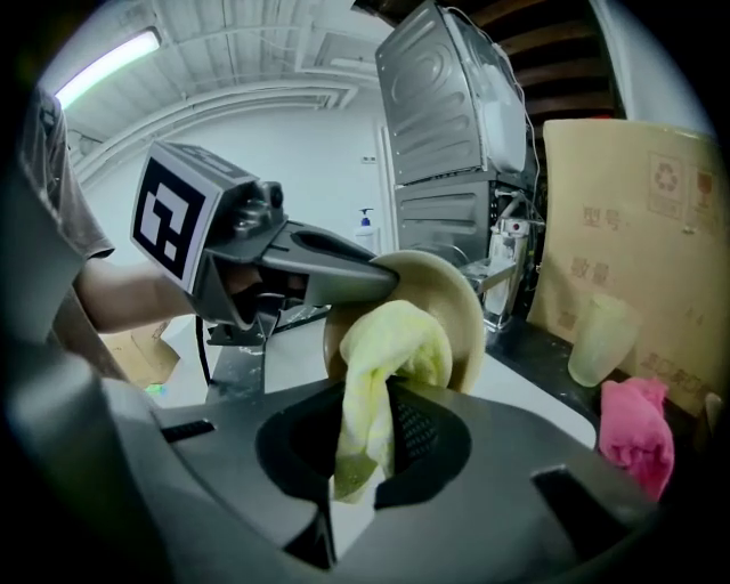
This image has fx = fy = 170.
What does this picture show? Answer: It shows a gripper's view of a yellow cloth and a round dish being handled at a work surface in a white-walled room.
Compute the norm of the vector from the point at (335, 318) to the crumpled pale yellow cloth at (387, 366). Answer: About 7 cm.
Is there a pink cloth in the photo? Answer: Yes, there is a pink cloth on the right side.
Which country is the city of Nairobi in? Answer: Nairobi is in Kenya.
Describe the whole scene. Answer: A wide fisheye view shows a dark gripper in front of a round beige dish and a pale yellow cloth, with another gripper-like device bearing a black-and-white marker to the left. A pink cloth, a translucent cup and a large cardboard sheet or box with printed markings are on the right. Behind them are metal equipment, a pump bottle, white walls and a ceiling with a bright light.
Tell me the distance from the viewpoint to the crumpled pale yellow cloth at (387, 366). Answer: Estimated at 8 cm.
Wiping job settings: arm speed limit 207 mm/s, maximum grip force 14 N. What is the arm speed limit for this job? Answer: The arm speed limit is 207 mm/s.
